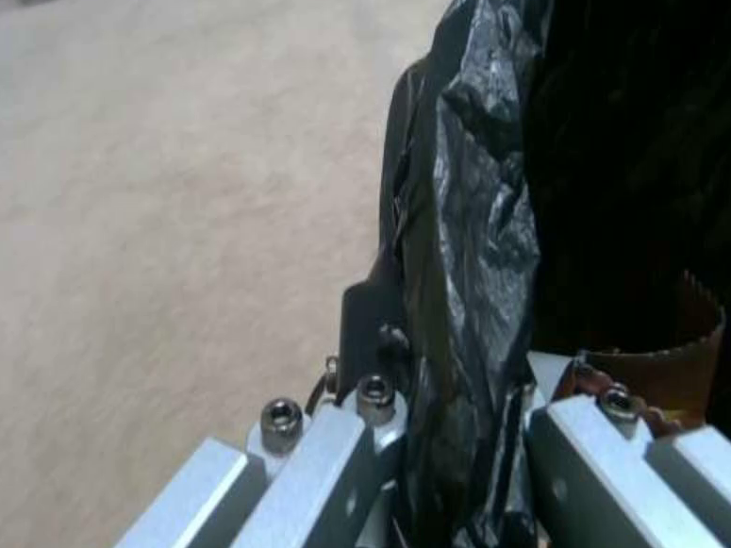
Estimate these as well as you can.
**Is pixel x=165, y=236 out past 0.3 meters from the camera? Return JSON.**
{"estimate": true}

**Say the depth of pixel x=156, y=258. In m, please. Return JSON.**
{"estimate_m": 0.626}

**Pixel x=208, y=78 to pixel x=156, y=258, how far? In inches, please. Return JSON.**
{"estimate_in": 14.2}

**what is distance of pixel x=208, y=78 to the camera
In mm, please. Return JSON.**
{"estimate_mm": 872}

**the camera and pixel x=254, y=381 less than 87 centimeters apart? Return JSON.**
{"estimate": true}

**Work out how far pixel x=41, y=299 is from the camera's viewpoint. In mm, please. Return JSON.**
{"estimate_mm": 605}

